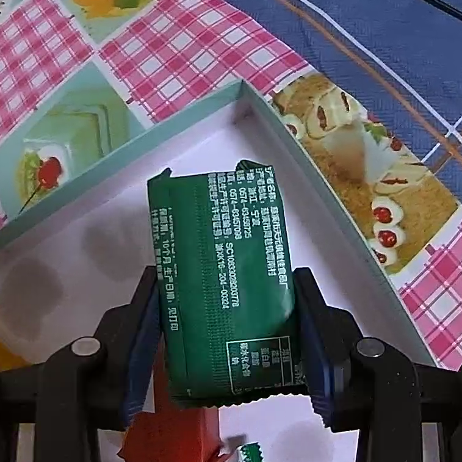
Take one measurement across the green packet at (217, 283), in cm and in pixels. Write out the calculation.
Actual size ≈ 3.7 cm
Edge pixels: (159, 290), (291, 276)
Size in pixels = √((291 - 159)² + (290 - 276)²) = 133 px
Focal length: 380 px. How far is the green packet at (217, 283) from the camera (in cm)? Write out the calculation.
Depth = focal length · actual size / size in pixels = 380 · 3.7 / 133 = 10.6 cm
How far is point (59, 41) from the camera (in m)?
0.26
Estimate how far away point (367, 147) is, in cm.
17.7
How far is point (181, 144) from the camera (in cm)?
19.2
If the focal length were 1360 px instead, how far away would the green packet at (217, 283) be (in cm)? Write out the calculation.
Depth = focal length · actual size / size in pixels = 1360 · 3.7 / 133 = 37.8 cm
